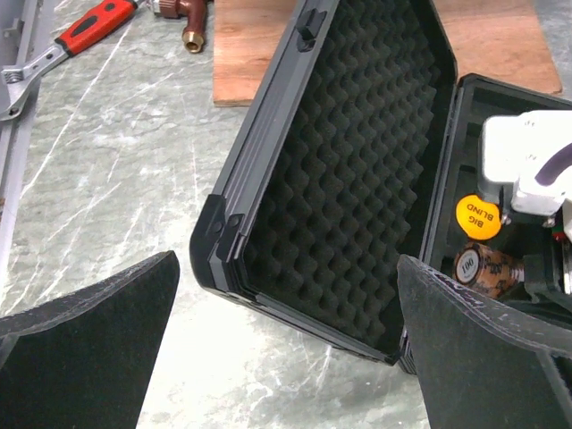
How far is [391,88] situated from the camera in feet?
1.156

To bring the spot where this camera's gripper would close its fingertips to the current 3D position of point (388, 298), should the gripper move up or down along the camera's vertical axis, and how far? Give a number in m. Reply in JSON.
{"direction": "down", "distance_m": 0.055}

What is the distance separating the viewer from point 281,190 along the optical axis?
0.777ft

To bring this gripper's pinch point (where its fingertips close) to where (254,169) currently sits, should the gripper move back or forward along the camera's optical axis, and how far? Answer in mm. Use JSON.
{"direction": "forward", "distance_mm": 55}

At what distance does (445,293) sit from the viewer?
0.325ft

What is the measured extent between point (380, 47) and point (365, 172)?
4.51 inches

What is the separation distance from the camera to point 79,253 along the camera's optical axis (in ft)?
1.329

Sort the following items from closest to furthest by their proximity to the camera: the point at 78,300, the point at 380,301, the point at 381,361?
the point at 78,300 → the point at 381,361 → the point at 380,301

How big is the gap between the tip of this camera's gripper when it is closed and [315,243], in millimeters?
119

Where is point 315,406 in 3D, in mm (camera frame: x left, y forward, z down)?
(-27, 355, 178)

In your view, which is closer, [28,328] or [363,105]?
[28,328]

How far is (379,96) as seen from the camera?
33.5cm

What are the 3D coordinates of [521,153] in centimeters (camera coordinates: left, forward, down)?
(-11.3, 17.9, -2.9)

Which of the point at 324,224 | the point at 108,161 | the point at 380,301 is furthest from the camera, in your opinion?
the point at 108,161

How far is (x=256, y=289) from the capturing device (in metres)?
0.196

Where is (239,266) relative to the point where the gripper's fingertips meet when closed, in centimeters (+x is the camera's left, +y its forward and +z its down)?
(2.2, 3.9, 0.7)

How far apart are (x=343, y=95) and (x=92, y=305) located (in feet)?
0.791

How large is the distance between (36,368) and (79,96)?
0.479 metres

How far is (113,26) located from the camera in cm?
49.7

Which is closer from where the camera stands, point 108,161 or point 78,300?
point 78,300

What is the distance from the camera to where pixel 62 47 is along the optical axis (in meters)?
0.483

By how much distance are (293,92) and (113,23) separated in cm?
39.7

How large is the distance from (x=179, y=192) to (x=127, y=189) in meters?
0.057

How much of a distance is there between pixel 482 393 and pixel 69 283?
410 mm

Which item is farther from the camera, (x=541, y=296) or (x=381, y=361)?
(x=381, y=361)

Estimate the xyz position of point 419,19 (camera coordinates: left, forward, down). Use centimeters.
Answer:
(-13.4, 37.9, -19.5)

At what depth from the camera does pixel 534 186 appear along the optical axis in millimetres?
167
